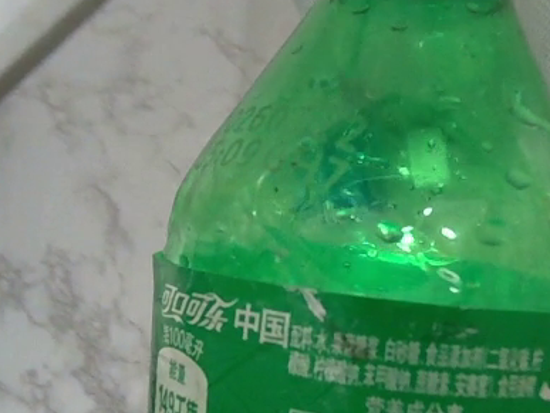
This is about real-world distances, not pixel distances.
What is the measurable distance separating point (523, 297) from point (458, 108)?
0.02 metres

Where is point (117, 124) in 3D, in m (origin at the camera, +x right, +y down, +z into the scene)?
(-0.133, -0.070, 0.499)

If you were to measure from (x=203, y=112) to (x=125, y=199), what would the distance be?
0.302 feet

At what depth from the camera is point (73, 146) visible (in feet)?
1.66

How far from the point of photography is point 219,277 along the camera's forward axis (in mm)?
56

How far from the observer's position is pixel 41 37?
0.65m

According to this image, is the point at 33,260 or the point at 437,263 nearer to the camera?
the point at 437,263

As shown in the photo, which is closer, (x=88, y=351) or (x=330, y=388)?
(x=330, y=388)

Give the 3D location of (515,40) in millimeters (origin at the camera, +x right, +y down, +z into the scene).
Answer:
(28, -20, 64)

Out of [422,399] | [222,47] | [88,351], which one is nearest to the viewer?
[422,399]

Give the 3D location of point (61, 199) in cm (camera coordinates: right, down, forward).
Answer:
(-17.0, -0.5, 47.4)

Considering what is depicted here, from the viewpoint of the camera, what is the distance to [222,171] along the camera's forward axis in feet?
0.22

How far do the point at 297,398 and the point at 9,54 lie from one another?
685 mm

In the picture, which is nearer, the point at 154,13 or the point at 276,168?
the point at 276,168

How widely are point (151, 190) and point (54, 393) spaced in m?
0.16

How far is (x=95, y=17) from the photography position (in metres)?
0.60

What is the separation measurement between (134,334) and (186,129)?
0.17 m

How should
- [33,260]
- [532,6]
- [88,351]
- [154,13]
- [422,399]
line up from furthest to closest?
[154,13] > [33,260] > [88,351] > [532,6] > [422,399]

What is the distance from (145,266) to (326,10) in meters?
0.35

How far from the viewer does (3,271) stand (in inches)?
17.97

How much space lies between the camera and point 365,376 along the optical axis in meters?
0.05

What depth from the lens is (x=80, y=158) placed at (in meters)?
0.49

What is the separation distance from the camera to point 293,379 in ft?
0.16
